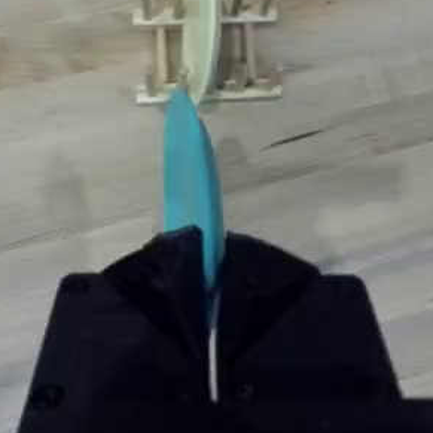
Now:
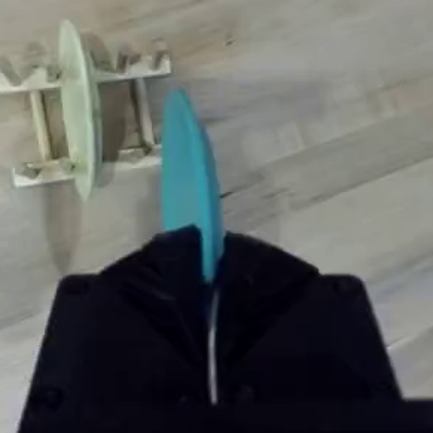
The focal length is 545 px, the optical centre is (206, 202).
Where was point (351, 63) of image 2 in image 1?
out of view
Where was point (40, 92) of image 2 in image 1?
[165, 29]
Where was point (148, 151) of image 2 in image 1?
[249, 84]
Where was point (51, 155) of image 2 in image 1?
[168, 80]
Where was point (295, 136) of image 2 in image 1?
[382, 87]
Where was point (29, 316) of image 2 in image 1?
[134, 216]
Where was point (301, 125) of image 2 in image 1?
[389, 79]
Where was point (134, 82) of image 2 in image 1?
[244, 26]
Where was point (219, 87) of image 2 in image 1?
[317, 38]
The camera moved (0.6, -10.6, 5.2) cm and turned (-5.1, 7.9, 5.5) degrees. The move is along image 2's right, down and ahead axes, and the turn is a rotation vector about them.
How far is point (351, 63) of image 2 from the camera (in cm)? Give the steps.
In image 1: out of view, so can't triangulate
Depth ≈ 46.1 cm
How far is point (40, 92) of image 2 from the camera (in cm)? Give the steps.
In image 1: (165, 29)
Lens distortion: small
Corrected for the turn = (165, 29) rotated by (5.1, -7.9, -5.5) degrees = (66, -22)
Parallax in y = -22 - 92 = -114 px
Pixels from centre = -22 - 202 = -224 px
Depth = (focal length × move down - pixels from centre × move ahead) / parallax = (545 × (-10.6) - (-224) × 5.2) / (-114) = (-5777 - (-1164.8)) / (-114) = -4612.2 / (-114) = 40.5 cm
